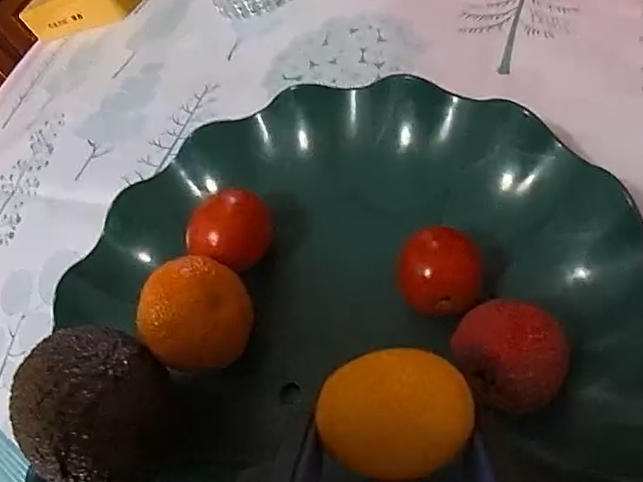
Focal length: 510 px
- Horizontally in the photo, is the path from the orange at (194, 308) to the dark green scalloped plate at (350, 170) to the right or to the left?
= right
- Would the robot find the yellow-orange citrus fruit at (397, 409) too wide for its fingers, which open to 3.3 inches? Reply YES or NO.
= NO
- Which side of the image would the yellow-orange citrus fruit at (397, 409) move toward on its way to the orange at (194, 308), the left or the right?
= left
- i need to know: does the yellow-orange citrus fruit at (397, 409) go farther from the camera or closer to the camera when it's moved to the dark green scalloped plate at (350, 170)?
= farther
